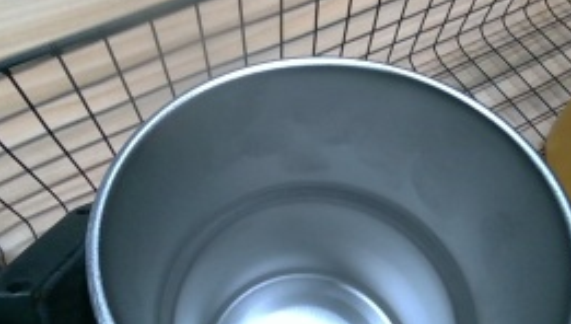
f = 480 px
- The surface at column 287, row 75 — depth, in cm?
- The surface at column 287, row 75 appears at a camera distance of 8.9 centimeters.
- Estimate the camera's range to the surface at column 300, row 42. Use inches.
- The z-distance from the camera to the surface at column 300, row 42 is 8.7 inches.
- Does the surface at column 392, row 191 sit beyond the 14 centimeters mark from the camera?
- No.
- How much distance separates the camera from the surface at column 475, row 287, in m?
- From the viewpoint of this photo, the surface at column 475, row 287 is 0.094 meters away.
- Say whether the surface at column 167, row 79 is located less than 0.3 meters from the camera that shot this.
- Yes.
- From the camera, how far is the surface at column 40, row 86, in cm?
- The surface at column 40, row 86 has a depth from the camera of 20.7 centimeters.
